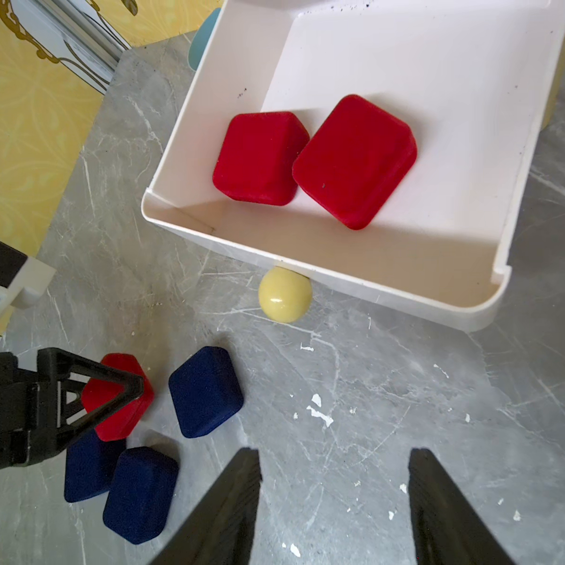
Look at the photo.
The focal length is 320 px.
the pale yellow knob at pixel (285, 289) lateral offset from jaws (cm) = left by 2.3
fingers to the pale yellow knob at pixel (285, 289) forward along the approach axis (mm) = 82
